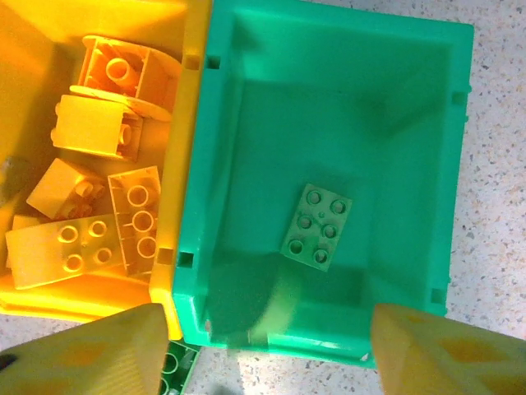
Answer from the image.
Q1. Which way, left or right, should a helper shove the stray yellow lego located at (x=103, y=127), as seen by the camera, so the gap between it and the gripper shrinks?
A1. right

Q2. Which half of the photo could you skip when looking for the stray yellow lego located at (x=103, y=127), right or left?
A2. right

